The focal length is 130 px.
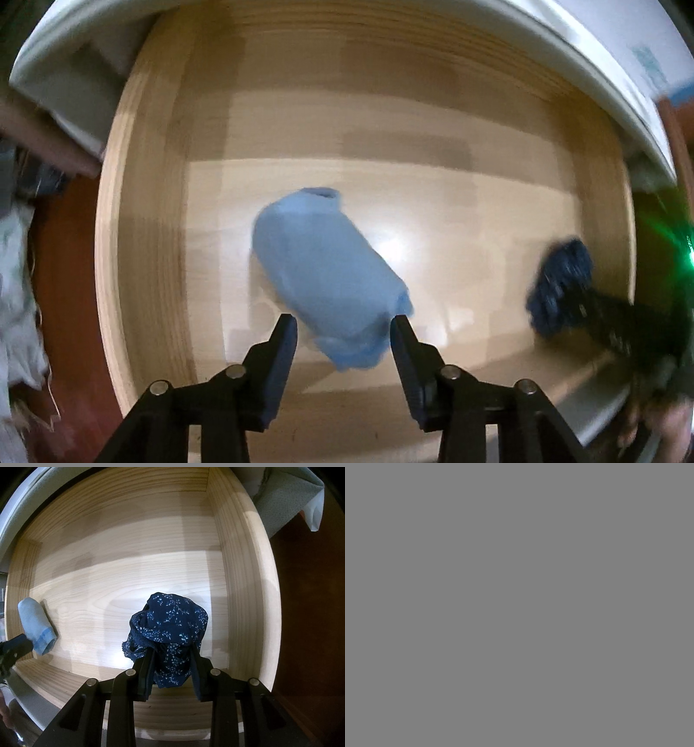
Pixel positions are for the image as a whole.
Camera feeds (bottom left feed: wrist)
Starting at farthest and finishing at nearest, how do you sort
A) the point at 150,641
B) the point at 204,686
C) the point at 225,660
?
the point at 225,660, the point at 150,641, the point at 204,686

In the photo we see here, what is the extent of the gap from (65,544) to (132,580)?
16.1 centimetres

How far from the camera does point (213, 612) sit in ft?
0.461

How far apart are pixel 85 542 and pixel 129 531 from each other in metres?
0.076

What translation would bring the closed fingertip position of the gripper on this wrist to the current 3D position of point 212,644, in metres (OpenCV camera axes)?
(0.045, 0.000, 0.012)

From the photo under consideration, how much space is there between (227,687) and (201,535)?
15.7 cm

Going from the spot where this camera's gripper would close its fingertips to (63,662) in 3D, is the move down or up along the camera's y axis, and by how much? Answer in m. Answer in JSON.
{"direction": "down", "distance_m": 0.048}

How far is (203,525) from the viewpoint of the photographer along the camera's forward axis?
14.0 cm

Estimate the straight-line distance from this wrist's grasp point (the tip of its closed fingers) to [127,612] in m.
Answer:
0.064

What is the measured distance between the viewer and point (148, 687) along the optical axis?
72 millimetres

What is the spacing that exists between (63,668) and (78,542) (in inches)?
8.49

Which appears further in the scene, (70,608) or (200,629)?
(70,608)

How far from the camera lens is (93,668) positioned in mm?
155

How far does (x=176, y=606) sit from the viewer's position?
0.101 m

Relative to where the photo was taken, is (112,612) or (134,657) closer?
(134,657)

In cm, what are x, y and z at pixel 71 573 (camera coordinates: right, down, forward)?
(-14.8, -5.8, 15.6)

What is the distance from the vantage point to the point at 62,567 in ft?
0.511

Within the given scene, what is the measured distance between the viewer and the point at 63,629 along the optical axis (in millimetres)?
159

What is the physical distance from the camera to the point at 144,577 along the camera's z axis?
147 millimetres

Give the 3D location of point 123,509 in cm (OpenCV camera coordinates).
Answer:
(-6.9, -15.2, 14.6)

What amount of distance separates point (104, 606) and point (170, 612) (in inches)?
3.88

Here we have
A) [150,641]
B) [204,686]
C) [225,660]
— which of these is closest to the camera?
[204,686]

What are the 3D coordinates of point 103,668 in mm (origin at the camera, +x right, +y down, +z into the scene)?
(-90, 75, 153)

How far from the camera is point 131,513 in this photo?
0.147 metres

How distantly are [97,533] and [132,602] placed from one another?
125mm

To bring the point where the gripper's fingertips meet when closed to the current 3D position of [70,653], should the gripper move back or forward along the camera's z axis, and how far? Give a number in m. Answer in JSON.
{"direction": "forward", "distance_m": 0.029}

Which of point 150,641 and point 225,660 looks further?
point 225,660
